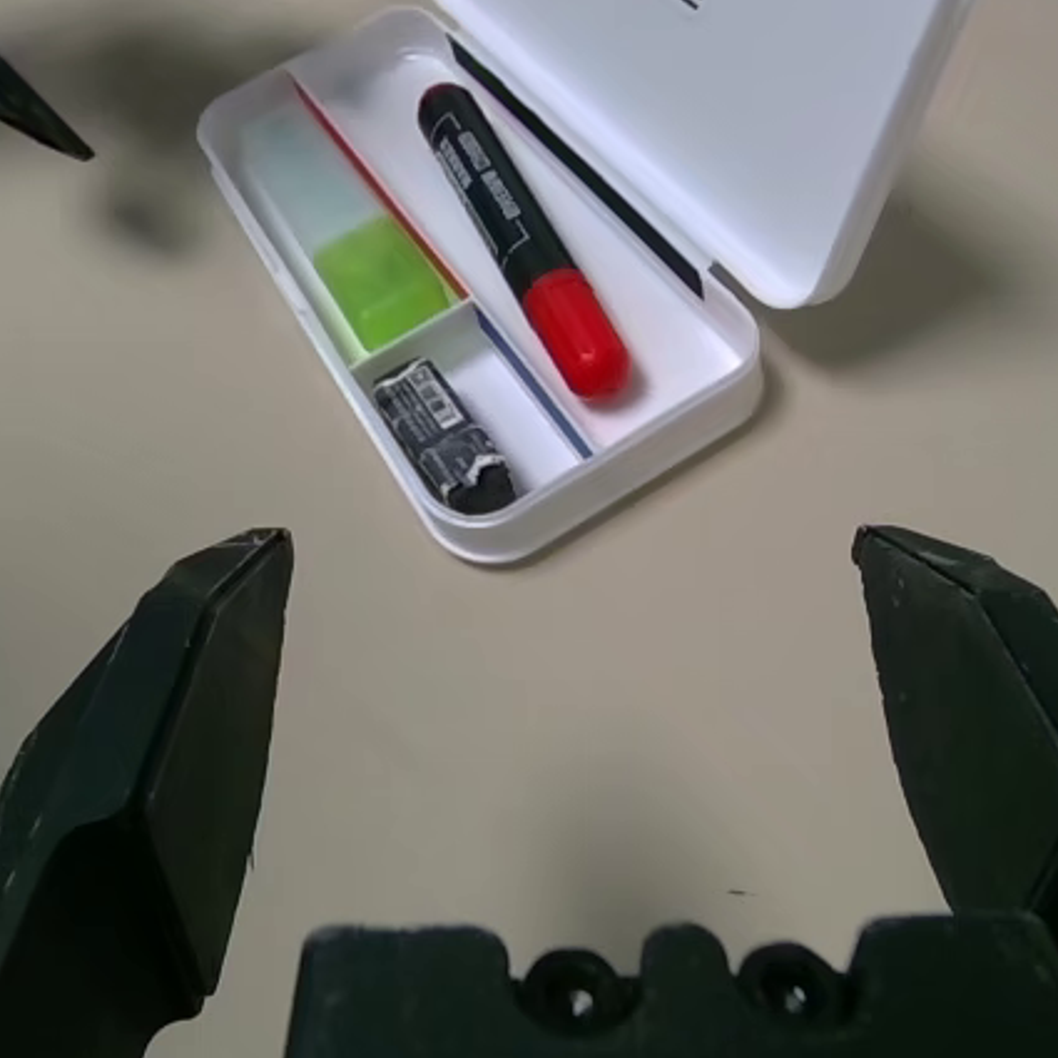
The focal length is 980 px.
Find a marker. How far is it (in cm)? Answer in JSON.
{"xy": [558, 302], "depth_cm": 23.3}
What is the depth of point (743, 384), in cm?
21.5
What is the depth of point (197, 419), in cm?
25.9
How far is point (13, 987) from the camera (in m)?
0.07
